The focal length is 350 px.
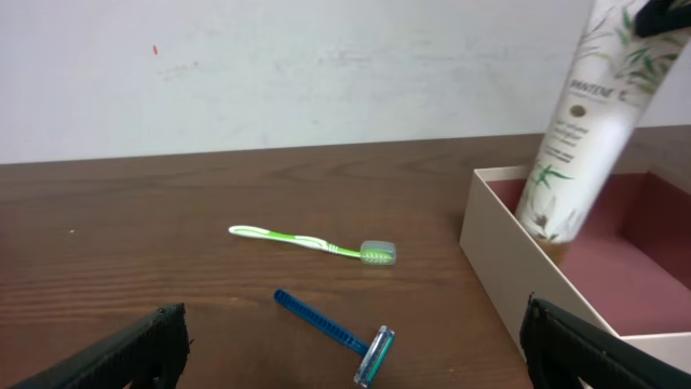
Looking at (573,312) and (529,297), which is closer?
(573,312)

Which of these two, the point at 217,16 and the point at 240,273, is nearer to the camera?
the point at 240,273

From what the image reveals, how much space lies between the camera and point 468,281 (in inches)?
13.24

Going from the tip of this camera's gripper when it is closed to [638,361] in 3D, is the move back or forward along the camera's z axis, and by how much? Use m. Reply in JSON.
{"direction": "back", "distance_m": 0.034}

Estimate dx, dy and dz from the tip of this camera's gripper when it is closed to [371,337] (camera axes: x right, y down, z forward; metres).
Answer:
(0.020, 0.082, 0.190)

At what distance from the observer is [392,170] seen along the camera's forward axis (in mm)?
534

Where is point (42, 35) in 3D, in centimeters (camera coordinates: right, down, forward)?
(-42.2, -22.1, 47.9)

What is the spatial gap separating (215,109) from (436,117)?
0.374 metres

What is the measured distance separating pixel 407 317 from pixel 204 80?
0.457 meters

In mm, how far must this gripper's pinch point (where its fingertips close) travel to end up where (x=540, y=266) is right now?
203

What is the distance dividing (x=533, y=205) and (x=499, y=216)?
0.092 feet

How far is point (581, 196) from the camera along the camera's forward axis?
0.858 ft

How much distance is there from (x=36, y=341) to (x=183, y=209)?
19.8 cm

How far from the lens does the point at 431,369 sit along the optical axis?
0.856 feet

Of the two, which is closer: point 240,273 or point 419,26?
point 240,273

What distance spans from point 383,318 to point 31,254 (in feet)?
1.252

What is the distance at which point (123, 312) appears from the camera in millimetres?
307

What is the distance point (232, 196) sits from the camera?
475 millimetres

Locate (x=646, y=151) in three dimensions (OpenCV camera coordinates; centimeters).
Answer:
(50.6, -7.4, 58.9)

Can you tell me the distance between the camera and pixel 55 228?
0.414m

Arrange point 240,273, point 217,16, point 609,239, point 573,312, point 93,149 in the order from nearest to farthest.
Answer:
1. point 573,312
2. point 240,273
3. point 609,239
4. point 217,16
5. point 93,149

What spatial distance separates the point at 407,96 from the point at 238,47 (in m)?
0.279

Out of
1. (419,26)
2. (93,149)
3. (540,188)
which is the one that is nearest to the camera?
(540,188)

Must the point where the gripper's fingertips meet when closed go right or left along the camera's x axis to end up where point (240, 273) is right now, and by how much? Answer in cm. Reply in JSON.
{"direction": "left", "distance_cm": 10.6}

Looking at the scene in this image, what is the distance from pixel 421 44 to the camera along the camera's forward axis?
55.1 centimetres

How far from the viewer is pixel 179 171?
539mm

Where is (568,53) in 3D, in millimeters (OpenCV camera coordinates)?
(373, -240, 587)
